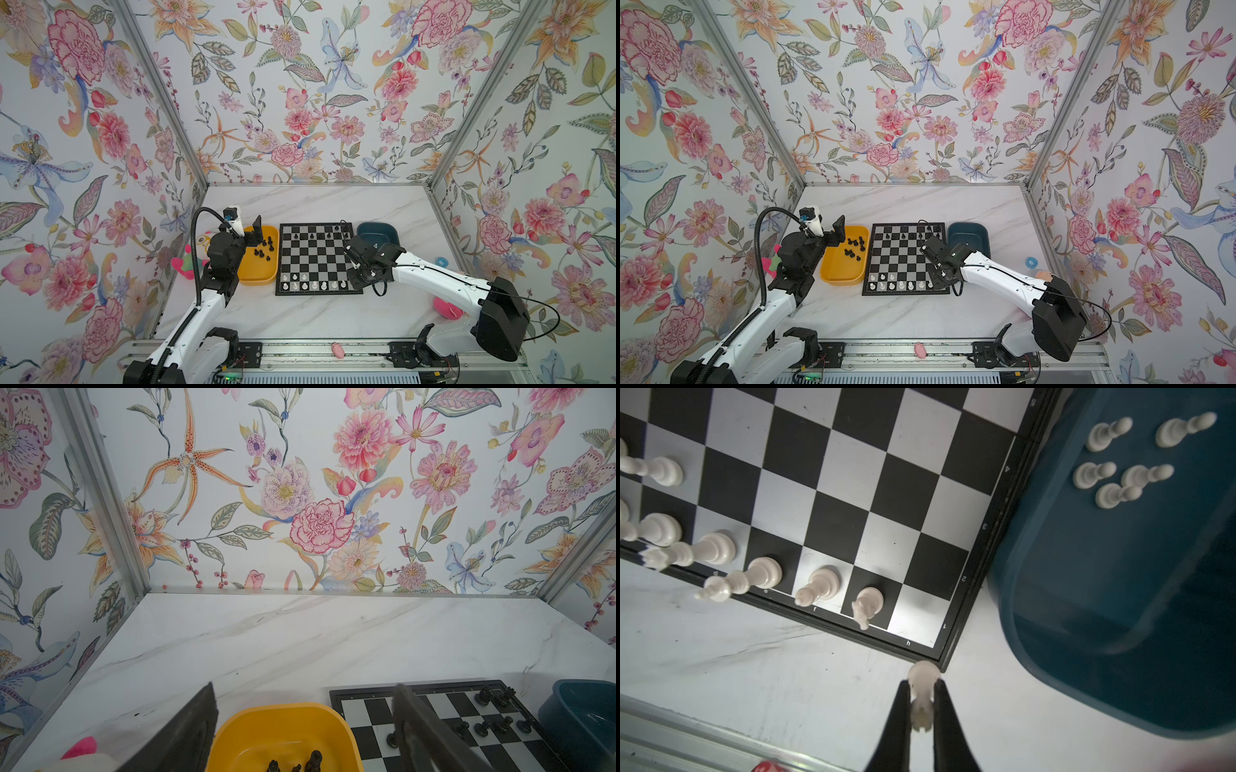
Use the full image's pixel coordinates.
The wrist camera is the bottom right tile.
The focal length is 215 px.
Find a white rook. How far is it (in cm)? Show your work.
Location: (922, 697)
Edge pixels: (914, 730), (926, 660)
Apparent size = √((926 - 914)² + (730 - 660)²) = 71 px
Physical size ≈ 3.1 cm
Distance = focal length · physical size / apparent size = 215 · 3.1 / 71 = 9.4 cm
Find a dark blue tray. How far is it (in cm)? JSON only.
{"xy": [1087, 587], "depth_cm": 16.7}
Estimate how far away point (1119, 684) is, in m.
0.143
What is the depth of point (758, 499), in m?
0.139
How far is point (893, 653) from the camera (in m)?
0.158
